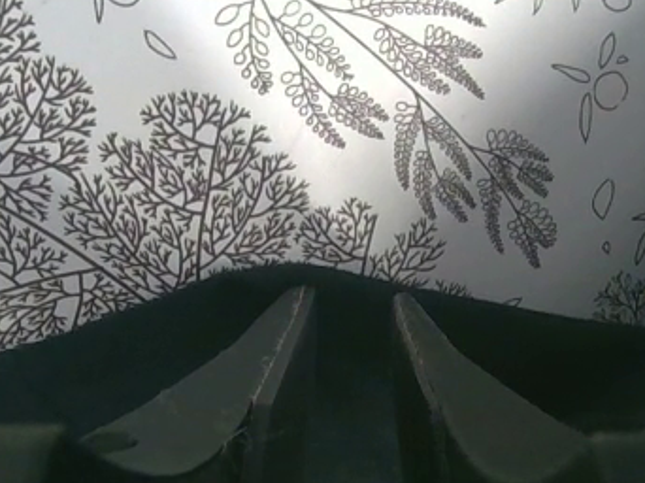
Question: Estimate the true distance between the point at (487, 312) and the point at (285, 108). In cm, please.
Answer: Looks like 6.4 cm.

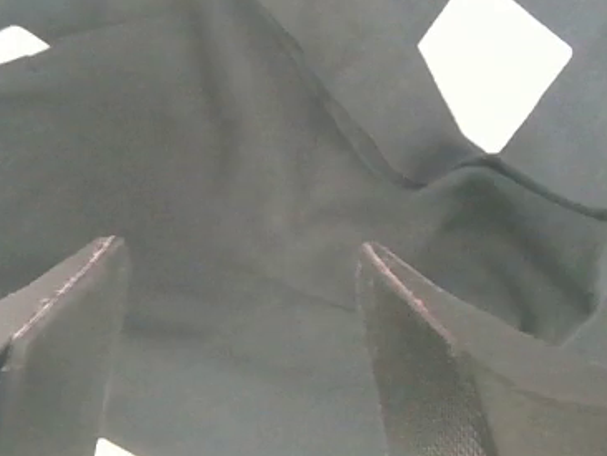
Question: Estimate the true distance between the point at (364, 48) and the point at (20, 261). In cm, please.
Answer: Looks like 14.8 cm.

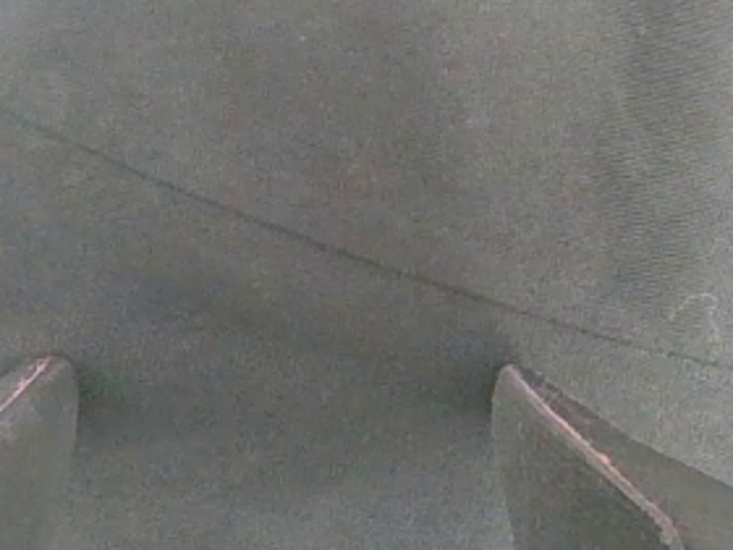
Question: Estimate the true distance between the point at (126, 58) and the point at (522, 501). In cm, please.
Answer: Looks like 7.9 cm.

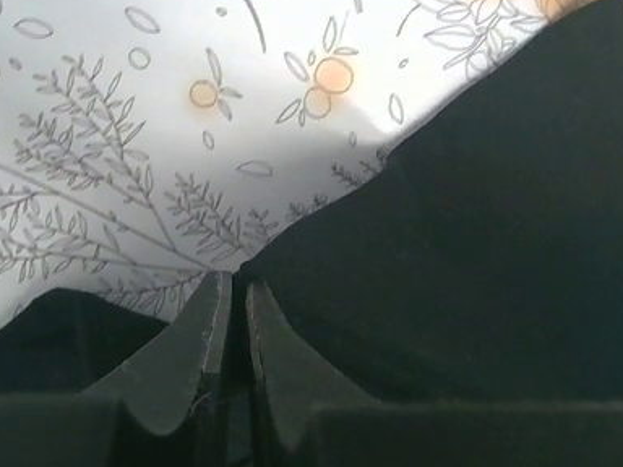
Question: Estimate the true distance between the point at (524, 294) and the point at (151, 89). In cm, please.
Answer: Looks like 16.6 cm.

